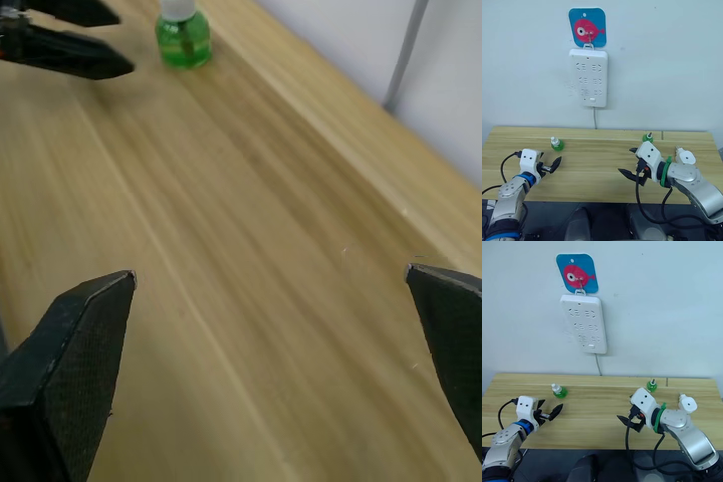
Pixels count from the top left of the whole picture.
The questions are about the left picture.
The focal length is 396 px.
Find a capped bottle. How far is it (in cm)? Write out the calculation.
Position in the image: (183, 35)
Edge pixels: (156, 34), (209, 34)
Size in the image = 209 - 156 = 53 px
True size ≈ 4.7 cm
Distance = focal length · true size / size in the image = 396 · 4.7 / 53 = 35.1 cm
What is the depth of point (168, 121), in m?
0.307
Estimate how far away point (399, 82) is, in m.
0.295
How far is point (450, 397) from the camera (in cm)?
8.3
